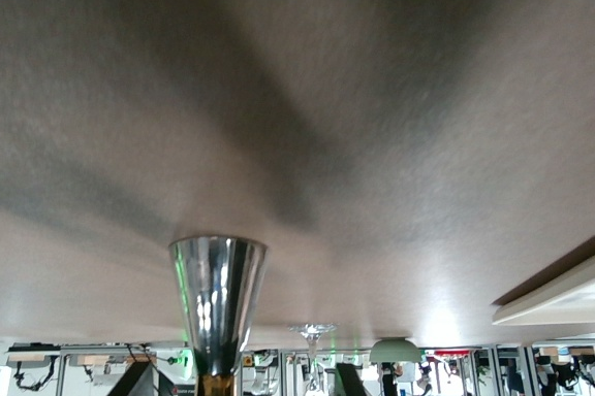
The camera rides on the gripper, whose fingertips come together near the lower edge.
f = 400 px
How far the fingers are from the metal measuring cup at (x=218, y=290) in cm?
approximately 5.0 centimetres
